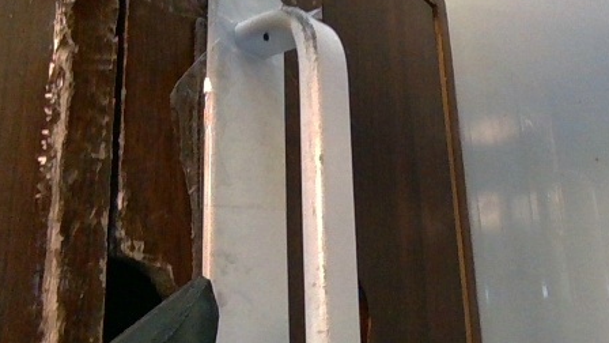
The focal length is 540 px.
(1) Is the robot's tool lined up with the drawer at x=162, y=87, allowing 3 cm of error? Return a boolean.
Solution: false
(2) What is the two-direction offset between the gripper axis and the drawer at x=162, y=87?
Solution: 6.3 cm left, 2.1 cm up
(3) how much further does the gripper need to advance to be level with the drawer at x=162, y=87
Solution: approx. 5.2 cm
